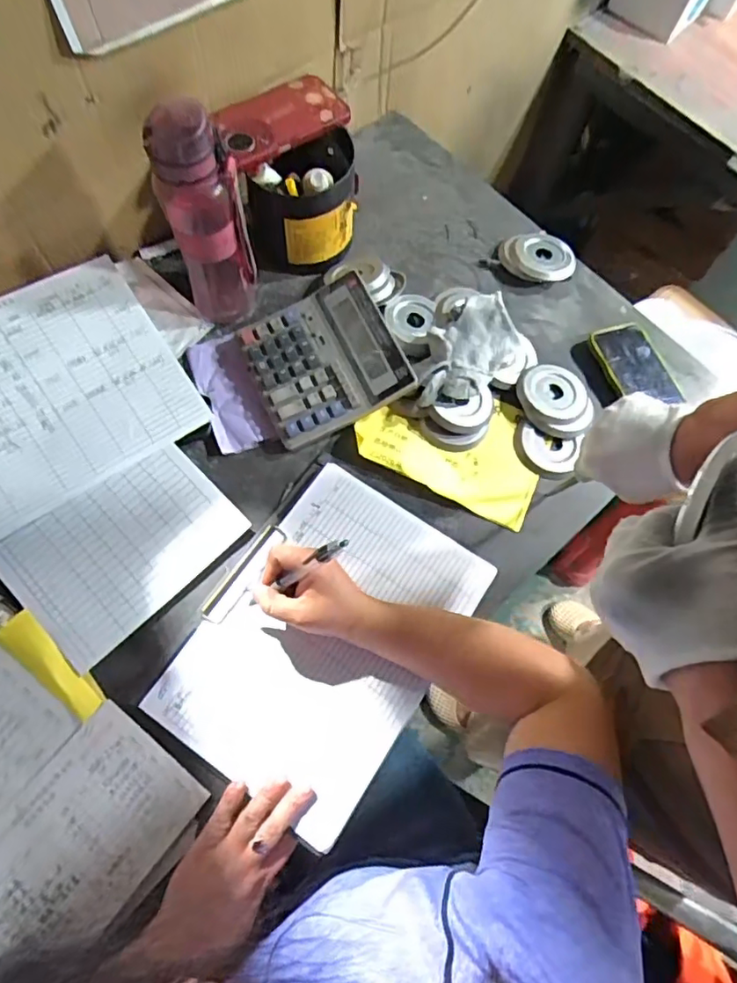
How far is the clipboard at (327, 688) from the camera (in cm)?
54.9
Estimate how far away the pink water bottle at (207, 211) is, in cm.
58.4
